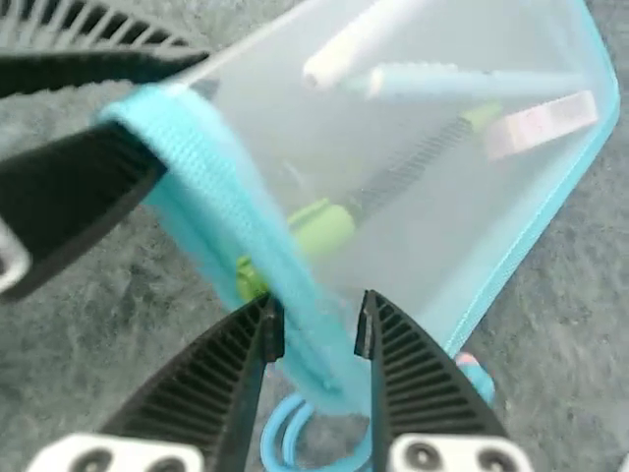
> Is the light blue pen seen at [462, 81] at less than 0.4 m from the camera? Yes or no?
yes
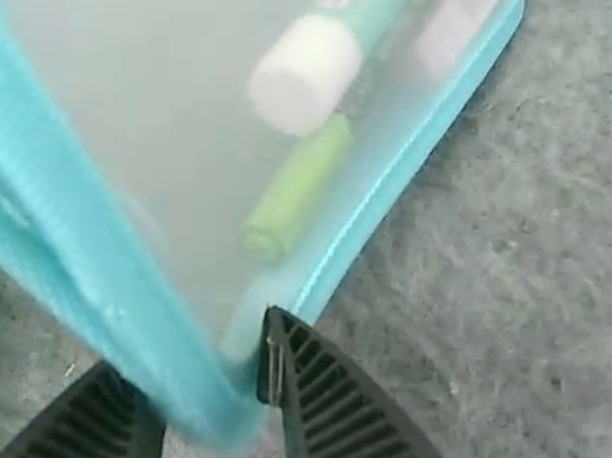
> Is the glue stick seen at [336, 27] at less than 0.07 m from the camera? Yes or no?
no
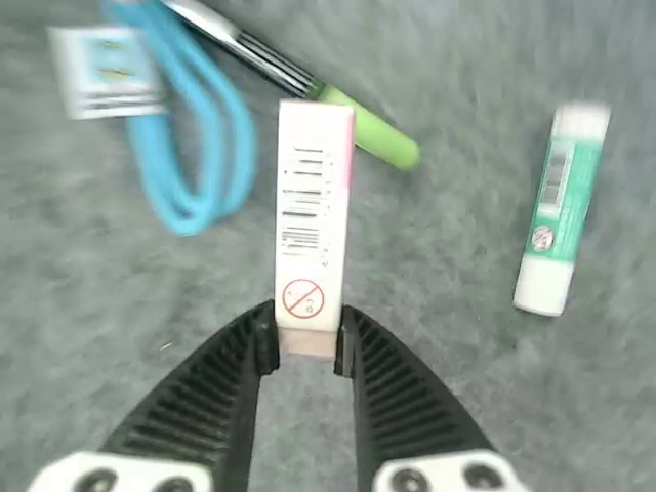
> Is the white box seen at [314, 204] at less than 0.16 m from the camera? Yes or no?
yes
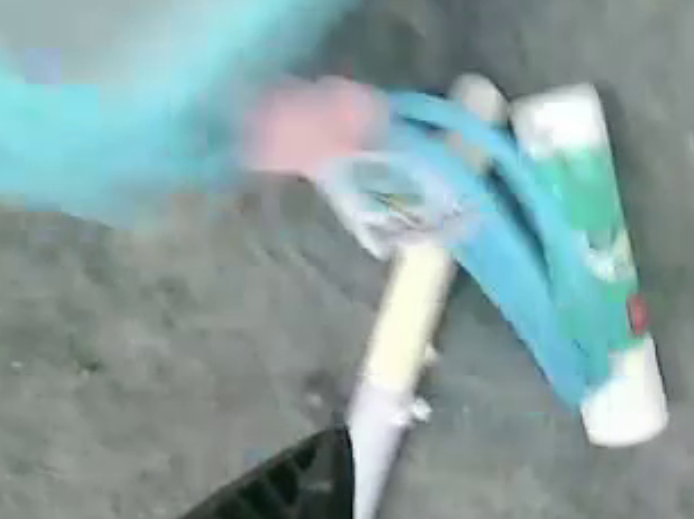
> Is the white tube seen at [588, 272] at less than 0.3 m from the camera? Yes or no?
yes
